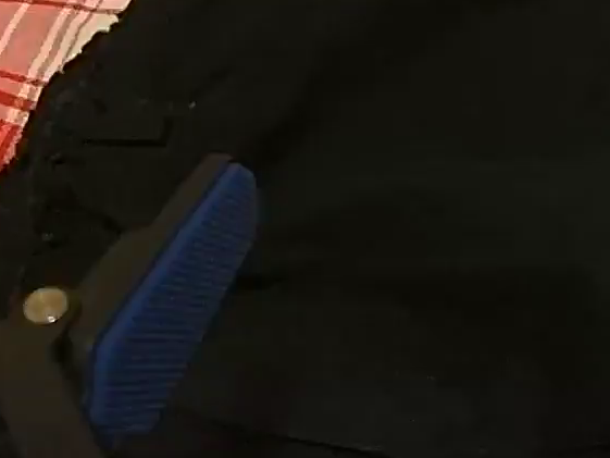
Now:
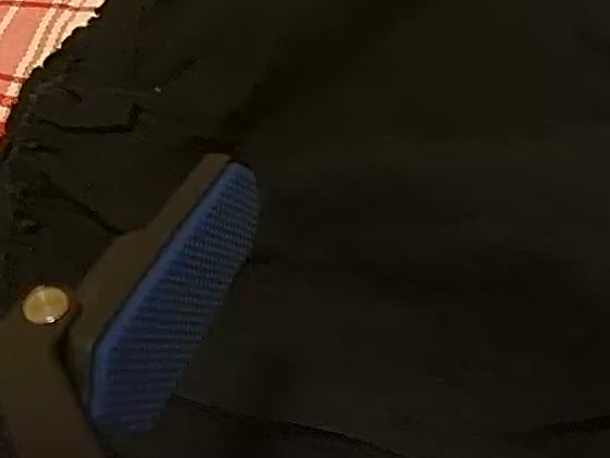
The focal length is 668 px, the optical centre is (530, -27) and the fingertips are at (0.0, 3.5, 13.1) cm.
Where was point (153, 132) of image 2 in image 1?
[185, 147]
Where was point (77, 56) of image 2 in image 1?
[99, 61]
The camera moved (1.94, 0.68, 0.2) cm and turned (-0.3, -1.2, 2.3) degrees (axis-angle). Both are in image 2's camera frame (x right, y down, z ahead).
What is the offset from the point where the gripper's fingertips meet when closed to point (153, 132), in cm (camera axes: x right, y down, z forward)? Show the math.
In image 1: (185, 147)
Lens distortion: too large to triangulate
Depth by eye ~ 18.9 cm
Right of the camera ~ -12.3 cm
Down from the camera ~ 5.2 cm
Offset = (right, down, depth) - fingertips = (-12.3, 5.2, 18.9) - (0.0, 3.5, 13.1) = (-12.3, 1.7, 5.8) cm
If I closed now, would that point be between the fingertips? no
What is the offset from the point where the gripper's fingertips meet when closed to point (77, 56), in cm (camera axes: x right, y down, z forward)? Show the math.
In image 1: (99, 61)
Lens distortion: too large to triangulate
Depth by eye ~ 21.0 cm
Right of the camera ~ -17.2 cm
Down from the camera ~ 3.1 cm
Offset = (right, down, depth) - fingertips = (-17.2, 3.1, 21.0) - (0.0, 3.5, 13.1) = (-17.2, -0.4, 7.9) cm
If I closed now, would that point be between the fingertips? no
